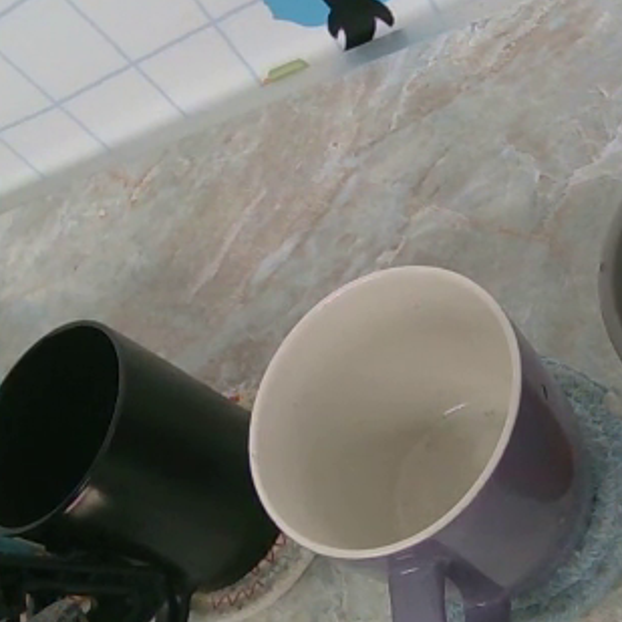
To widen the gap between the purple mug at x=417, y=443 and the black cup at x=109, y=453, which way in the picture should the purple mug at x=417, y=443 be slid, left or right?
Right.

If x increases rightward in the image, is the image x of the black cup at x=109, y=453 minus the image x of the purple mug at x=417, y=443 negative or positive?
Negative.

